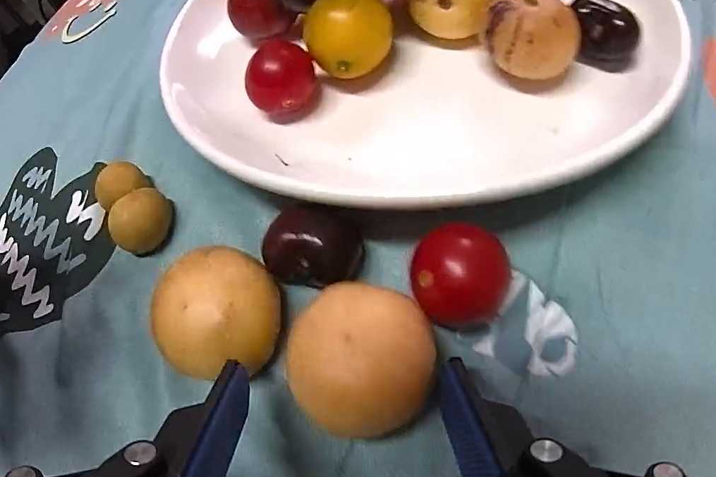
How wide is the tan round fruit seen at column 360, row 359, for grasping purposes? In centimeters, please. 4 centimeters
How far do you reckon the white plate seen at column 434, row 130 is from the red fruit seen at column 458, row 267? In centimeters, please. 7 centimeters
